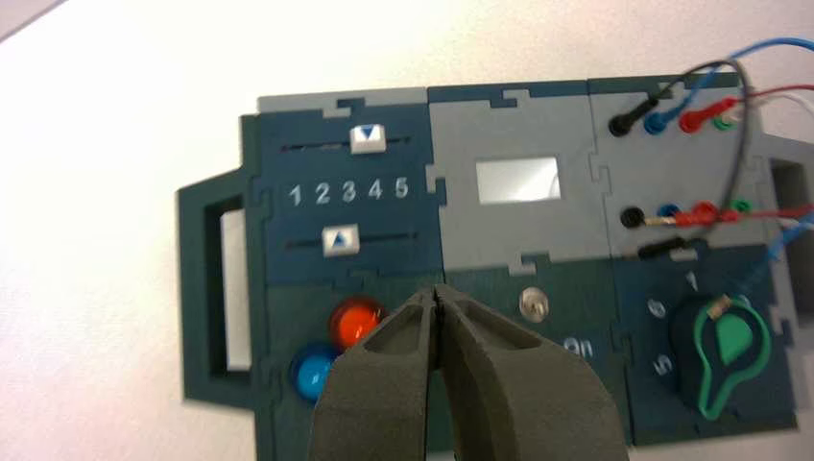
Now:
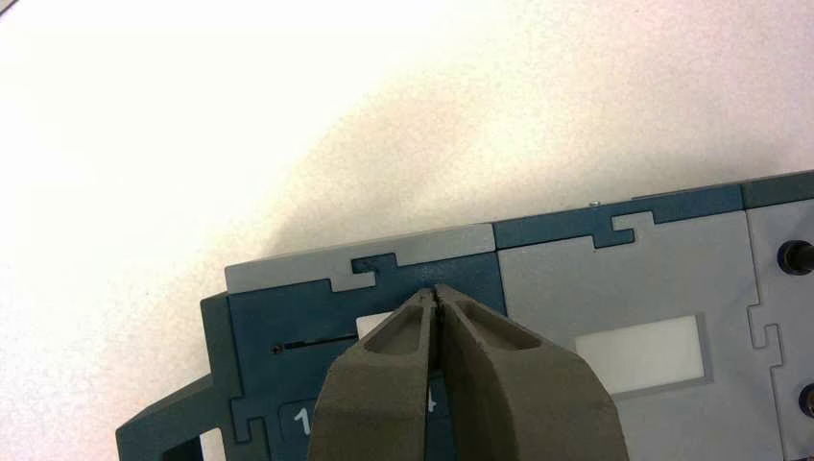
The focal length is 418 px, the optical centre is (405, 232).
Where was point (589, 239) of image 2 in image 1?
[487, 102]
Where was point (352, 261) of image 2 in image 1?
[338, 101]
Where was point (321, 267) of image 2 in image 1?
[317, 102]
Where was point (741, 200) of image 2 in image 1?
[586, 89]
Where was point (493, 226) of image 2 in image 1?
[427, 88]
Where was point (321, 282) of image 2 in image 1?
[316, 111]
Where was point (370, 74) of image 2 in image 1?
[362, 27]
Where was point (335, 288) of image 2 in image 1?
[325, 116]
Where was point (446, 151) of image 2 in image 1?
[413, 83]
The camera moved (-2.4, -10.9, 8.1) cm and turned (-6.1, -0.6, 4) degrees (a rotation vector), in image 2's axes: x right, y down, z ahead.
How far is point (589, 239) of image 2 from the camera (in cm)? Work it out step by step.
Same point in image 1: (487, 102)
Lens distortion: small
Without the rotation = (487, 102) rotated by (6.1, 0.6, -4) degrees = (484, 45)
Disparity in y = 45 - 239 = -194 px
Pixels from centre = 45 - 232 = -187 px
Depth = (focal length * move down - pixels from centre * move ahead) / disparity = (418 * (-10.9) - (-187) * 8.1) / (-194) = (-4556.2 - (-1514.7)) / (-194) = -3041.5 / (-194) = 15.7 cm
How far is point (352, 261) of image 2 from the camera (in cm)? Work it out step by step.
Same point in image 1: (338, 101)
Lens distortion: small
Without the rotation = (338, 101) rotated by (6.1, 0.6, -4) degrees = (329, 56)
Disparity in y = 56 - 261 = -205 px
Pixels from centre = 56 - 232 = -176 px
Depth = (focal length * move down - pixels from centre * move ahead) / disparity = (418 * (-10.9) - (-176) * 8.1) / (-205) = (-4556.2 - (-1425.6)) / (-205) = -3130.6 / (-205) = 15.3 cm
